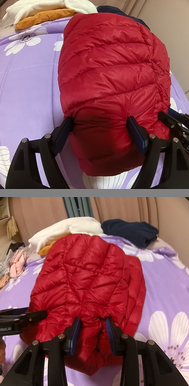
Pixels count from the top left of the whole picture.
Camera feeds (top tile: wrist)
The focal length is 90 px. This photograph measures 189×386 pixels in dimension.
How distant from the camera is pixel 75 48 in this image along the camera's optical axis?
0.104m

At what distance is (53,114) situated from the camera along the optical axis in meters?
0.145

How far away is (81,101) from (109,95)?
30 millimetres

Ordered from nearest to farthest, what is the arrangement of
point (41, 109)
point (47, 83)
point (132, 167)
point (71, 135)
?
1. point (132, 167)
2. point (71, 135)
3. point (41, 109)
4. point (47, 83)

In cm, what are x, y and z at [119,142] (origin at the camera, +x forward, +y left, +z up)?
(7.9, -2.4, -4.9)

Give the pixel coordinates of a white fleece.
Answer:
[42,8]

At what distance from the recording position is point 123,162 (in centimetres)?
7.2

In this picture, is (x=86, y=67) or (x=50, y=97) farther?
(x=50, y=97)

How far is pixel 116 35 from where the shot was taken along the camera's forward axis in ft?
0.298

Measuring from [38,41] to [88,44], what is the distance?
11.75 inches

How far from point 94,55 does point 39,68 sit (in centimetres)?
17.4

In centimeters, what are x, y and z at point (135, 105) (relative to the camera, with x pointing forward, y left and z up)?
(10.0, -5.0, -1.4)

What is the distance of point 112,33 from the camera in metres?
0.091

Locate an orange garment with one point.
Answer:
(45, 17)

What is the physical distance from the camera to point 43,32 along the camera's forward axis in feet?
0.885

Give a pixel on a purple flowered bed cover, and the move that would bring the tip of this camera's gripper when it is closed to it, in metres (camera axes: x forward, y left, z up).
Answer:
[28,87], offset (0.030, 0.158, 0.053)

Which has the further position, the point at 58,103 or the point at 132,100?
the point at 58,103

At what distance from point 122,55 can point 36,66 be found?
0.215 m

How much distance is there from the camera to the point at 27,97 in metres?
0.148

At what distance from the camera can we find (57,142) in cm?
6.8
